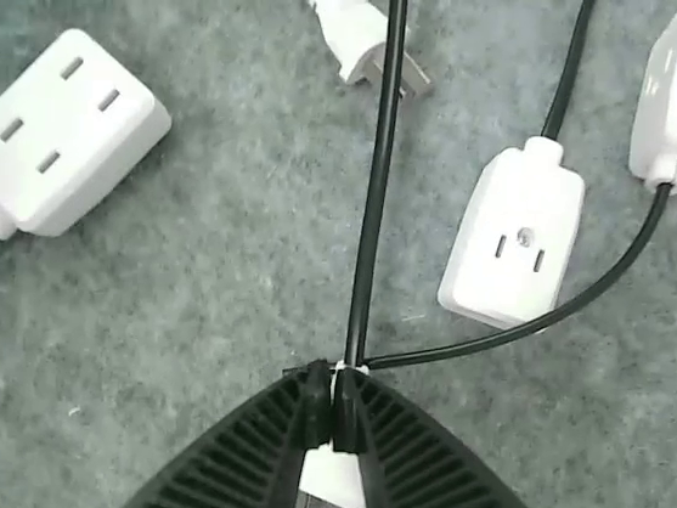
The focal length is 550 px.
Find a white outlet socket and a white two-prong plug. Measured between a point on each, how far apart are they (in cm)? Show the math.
White outlet socket: pixel (512, 249), depth ≈ 15.5 cm
White two-prong plug: pixel (332, 478), depth ≈ 13.7 cm
Gap in the image plane ≈ 7.6 cm
Depth gap = 15.5 - 13.7 = 1.8 cm
Distance = sqrt(gap in the image plane^2 + depth gap^2) = sqrt(7.6^2 + 1.8^2) = 7.8 cm
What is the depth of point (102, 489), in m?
0.163
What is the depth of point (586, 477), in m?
0.178
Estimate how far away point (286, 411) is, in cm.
11.4
